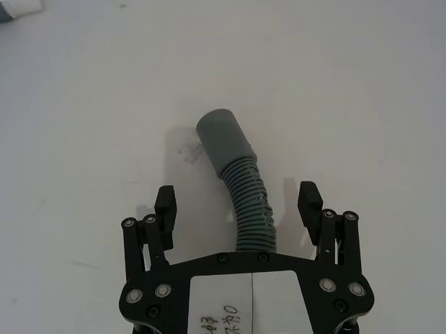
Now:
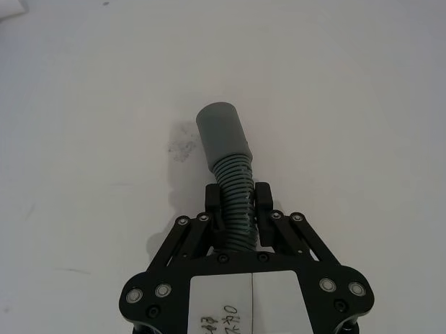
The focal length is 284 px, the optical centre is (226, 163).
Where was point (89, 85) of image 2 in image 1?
[102, 84]
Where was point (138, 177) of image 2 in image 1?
[149, 176]
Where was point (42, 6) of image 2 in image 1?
[58, 5]
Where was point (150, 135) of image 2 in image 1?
[162, 136]
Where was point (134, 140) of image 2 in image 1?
[145, 140]
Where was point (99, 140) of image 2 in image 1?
[111, 138]
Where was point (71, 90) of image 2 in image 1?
[84, 88]
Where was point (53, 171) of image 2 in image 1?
[64, 167]
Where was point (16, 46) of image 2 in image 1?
[31, 43]
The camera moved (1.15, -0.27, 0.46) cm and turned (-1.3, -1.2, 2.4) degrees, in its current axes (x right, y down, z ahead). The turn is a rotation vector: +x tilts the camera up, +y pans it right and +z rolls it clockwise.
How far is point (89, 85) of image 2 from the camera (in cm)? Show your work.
Same point in image 1: (102, 84)
Lens distortion: small
Corrected for the turn = (102, 84) rotated by (1.3, 1.2, -2.4) degrees = (105, 83)
Disparity in x = 105 - 89 = 16 px
Pixels from centre = 105 - 226 = -121 px
Depth = (focal length * move right - pixels from centre * move ahead) / disparity = (284 * 1.15 - (-121) * 0.46) / 16 = (326.6 - (-55.66)) / 16 = 382.26 / 16 = 23.9 cm
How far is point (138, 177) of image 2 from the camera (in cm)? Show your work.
Same point in image 1: (149, 176)
Lens distortion: small
Corrected for the turn = (149, 176) rotated by (1.3, 1.2, -2.4) degrees = (156, 173)
Disparity in x = 156 - 138 = 18 px
Pixels from centre = 156 - 226 = -70 px
Depth = (focal length * move right - pixels from centre * move ahead) / disparity = (284 * 1.15 - (-70) * 0.46) / 18 = (326.6 - (-32.2)) / 18 = 358.8 / 18 = 19.9 cm
